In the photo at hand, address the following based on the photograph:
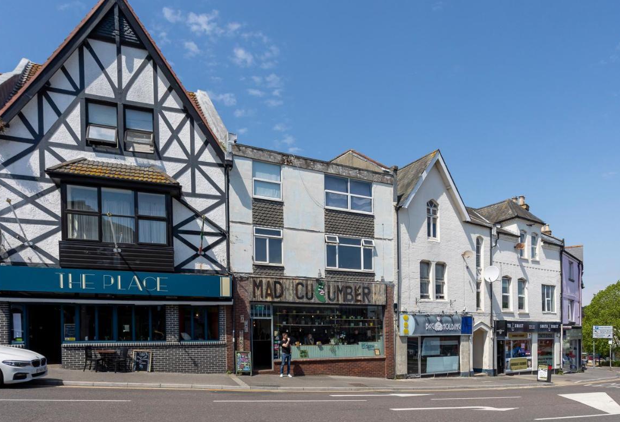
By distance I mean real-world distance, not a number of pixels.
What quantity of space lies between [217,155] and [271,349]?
8.22m

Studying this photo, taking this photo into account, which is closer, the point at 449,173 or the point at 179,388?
the point at 179,388

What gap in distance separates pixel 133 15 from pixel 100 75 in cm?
269

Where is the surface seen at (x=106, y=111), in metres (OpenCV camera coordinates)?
(-7.48, -3.64, 18.65)

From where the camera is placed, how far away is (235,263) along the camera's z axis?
66.2ft

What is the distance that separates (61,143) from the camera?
1769 centimetres

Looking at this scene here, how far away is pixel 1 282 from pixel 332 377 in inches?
508

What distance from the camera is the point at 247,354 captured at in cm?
1952

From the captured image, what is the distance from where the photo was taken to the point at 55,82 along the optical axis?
58.7 feet

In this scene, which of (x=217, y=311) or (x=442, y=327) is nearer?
(x=217, y=311)

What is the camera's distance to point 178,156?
1957cm

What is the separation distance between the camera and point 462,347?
2692 centimetres

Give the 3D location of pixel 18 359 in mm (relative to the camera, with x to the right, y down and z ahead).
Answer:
(-7242, 3677, 12588)

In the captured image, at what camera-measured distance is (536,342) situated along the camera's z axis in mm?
32072

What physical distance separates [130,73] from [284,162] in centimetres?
706

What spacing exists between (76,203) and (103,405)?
9.00 m

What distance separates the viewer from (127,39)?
19.2m

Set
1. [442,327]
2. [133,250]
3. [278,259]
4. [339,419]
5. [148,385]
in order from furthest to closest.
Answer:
1. [442,327]
2. [278,259]
3. [133,250]
4. [148,385]
5. [339,419]

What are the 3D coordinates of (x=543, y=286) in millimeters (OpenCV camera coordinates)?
(15505, 4981, 33447)

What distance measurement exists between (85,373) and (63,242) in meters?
4.32

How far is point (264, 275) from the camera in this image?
20.9m

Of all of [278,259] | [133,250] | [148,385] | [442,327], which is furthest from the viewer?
[442,327]

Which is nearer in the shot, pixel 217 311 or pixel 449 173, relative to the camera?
pixel 217 311
